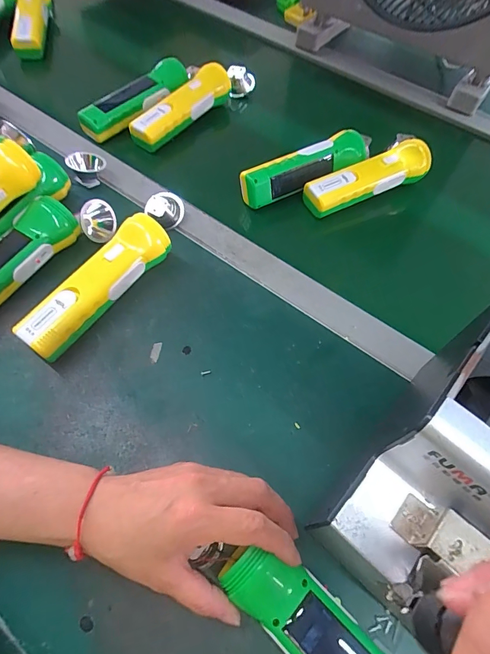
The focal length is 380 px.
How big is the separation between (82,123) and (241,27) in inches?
16.27

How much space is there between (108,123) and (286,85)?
380 millimetres

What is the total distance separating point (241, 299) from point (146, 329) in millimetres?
100

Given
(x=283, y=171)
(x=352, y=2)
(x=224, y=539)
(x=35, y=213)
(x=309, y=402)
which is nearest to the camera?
(x=224, y=539)

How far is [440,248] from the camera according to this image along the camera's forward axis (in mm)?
839

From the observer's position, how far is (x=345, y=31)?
709mm

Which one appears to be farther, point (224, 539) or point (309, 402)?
point (309, 402)

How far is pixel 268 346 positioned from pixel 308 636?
21.8cm

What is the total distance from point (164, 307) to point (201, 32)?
67.2 centimetres

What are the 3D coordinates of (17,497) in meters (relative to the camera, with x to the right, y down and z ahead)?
(-0.139, 0.104, 0.235)

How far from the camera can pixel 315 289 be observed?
0.41 meters

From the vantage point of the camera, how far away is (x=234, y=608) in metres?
0.24

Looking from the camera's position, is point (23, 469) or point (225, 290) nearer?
point (23, 469)

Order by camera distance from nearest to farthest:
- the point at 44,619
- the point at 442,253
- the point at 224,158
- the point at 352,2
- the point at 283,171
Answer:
the point at 44,619, the point at 283,171, the point at 224,158, the point at 352,2, the point at 442,253

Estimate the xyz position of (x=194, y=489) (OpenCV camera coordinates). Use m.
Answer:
(-0.031, 0.102, 0.240)

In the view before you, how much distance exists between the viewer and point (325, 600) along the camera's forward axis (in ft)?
0.81

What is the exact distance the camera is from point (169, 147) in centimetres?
53.1

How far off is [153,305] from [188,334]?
0.05m

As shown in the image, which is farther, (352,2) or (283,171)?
(352,2)

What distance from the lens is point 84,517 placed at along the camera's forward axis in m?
0.23

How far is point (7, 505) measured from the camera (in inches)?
9.18

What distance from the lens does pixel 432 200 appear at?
748 millimetres

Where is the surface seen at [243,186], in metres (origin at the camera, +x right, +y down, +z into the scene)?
(-0.002, -0.167, 0.456)
